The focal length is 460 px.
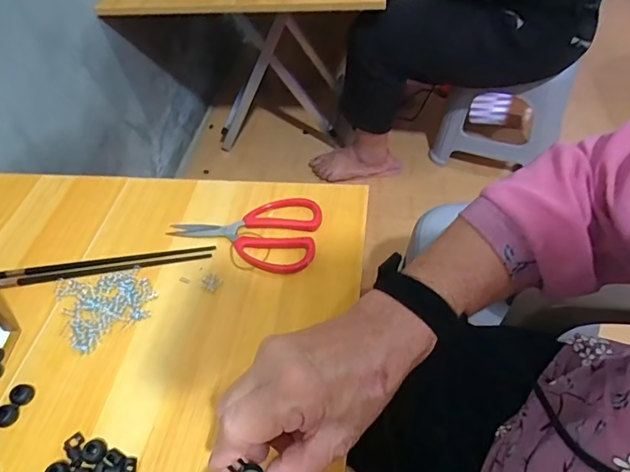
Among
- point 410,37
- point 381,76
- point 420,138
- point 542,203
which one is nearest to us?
point 542,203

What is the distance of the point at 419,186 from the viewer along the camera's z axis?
124.5 cm

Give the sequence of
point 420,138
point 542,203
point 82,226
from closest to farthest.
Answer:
point 542,203
point 82,226
point 420,138

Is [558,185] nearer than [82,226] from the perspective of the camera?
Yes

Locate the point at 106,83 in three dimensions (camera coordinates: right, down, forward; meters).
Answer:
(-0.462, -0.338, 1.021)

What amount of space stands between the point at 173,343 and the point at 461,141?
1046 mm

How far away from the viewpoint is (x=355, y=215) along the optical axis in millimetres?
501

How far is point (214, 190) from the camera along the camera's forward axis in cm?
55.1

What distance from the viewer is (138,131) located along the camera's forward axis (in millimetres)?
1149

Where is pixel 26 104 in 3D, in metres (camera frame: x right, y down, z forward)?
(-0.493, -0.225, 0.787)

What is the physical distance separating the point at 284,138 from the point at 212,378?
3.725ft

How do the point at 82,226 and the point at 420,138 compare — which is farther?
the point at 420,138

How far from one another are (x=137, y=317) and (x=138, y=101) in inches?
34.44

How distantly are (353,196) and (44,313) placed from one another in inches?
13.45

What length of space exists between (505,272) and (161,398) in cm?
29.1

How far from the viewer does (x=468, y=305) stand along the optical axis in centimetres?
31.0

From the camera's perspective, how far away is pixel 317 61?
142.7 centimetres

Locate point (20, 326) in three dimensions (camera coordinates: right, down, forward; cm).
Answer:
(-28.7, 8.8, 44.9)

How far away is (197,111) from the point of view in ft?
4.90

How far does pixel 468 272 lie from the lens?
31.3 centimetres

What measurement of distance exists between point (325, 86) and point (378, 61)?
1.742 feet

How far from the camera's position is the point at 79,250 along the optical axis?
51.9 cm
